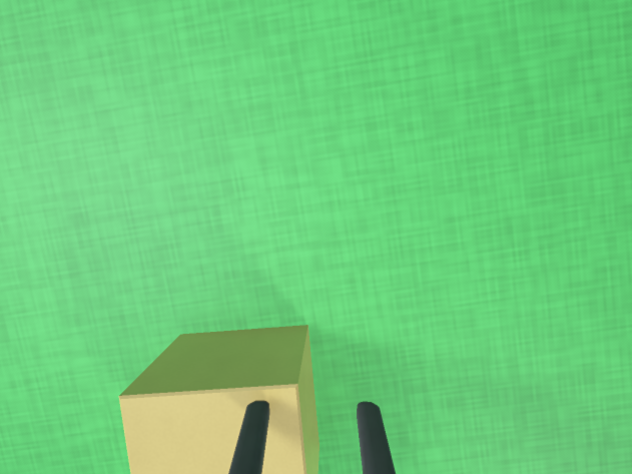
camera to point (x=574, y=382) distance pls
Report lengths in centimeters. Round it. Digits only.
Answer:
16
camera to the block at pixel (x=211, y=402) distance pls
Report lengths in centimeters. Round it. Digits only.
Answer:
12
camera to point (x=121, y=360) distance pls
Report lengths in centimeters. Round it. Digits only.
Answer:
17
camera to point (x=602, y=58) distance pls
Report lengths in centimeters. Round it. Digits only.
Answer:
15
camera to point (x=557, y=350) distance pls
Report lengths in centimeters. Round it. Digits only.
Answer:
16
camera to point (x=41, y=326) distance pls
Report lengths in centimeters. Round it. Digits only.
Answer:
17
